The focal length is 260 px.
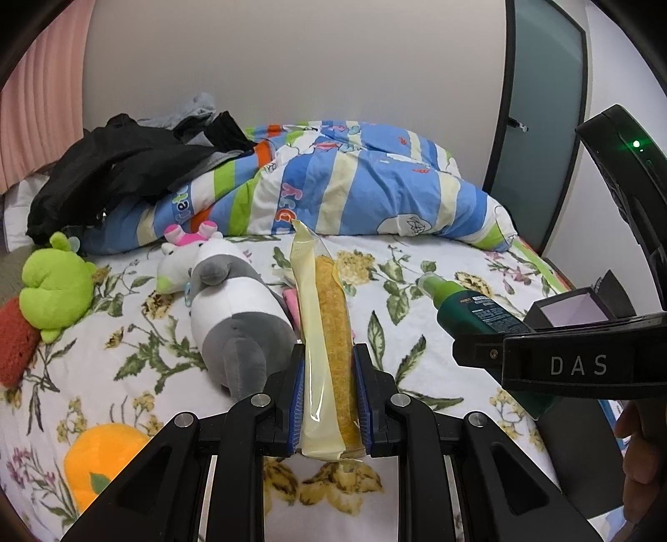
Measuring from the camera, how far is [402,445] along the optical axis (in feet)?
0.202

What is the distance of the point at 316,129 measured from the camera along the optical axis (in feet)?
2.709

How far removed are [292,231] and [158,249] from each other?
1.094ft

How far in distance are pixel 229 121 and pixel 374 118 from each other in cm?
67.8

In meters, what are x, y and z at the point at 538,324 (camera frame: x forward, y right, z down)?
(0.249, 0.266, 0.052)

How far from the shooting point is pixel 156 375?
272 mm

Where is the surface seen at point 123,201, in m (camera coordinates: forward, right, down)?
(0.408, -0.460, -0.183)

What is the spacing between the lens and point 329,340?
11.3 centimetres

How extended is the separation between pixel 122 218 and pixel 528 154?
1.868 m

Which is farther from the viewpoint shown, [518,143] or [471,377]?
[518,143]

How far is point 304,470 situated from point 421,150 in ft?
3.614

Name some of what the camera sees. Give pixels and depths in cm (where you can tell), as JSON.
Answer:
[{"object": "green spray bottle", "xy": [466, 311], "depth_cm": 14.4}, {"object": "grey-and-white plush", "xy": [237, 316], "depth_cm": 24.1}, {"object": "clear-wrapped bread packet", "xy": [327, 333]}, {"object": "black box", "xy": [579, 308]}, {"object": "floral bed", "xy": [417, 259], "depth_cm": 51.5}, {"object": "green plush", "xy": [56, 284]}]

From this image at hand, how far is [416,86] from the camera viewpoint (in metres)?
0.850

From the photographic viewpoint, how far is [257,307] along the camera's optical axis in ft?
0.859

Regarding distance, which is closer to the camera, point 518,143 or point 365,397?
point 365,397

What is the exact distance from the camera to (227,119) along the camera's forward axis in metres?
0.542

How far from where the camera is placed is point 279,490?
188 mm

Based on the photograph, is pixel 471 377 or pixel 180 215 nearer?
pixel 471 377
